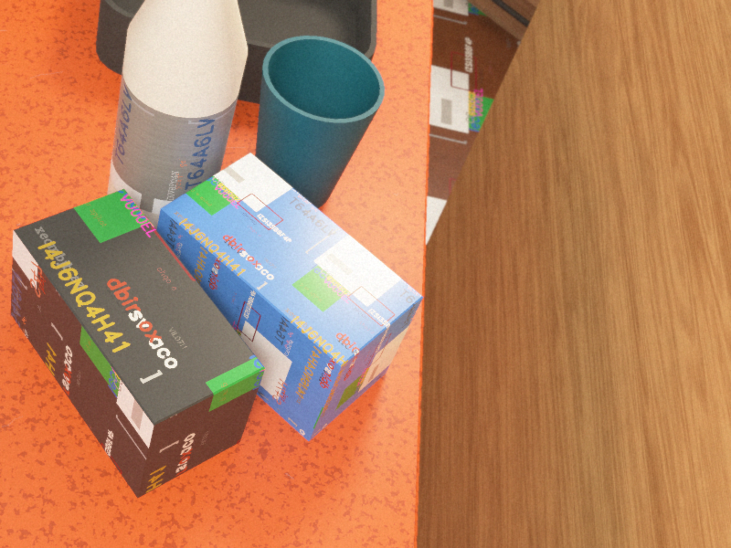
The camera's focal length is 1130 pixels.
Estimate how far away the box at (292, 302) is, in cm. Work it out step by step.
Real span ~ 14.8 cm
Endpoints: (177, 198), (377, 380)
Span in the image = sqrt((377 - 177)**2 + (380 - 198)**2) = 270 px
Distance from the camera = focal length * real span / span in the image = 1130 * 14.8 / 270 = 61.9 cm
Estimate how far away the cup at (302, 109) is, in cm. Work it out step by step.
Real span ~ 6.4 cm
Endpoints: (262, 87), (359, 141)
Span in the image = sqrt((359 - 262)**2 + (141 - 87)**2) = 111 px
Distance from the camera = focal length * real span / span in the image = 1130 * 6.4 / 111 = 65.2 cm
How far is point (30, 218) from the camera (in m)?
0.646
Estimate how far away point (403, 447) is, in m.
0.615
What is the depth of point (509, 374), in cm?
85.8
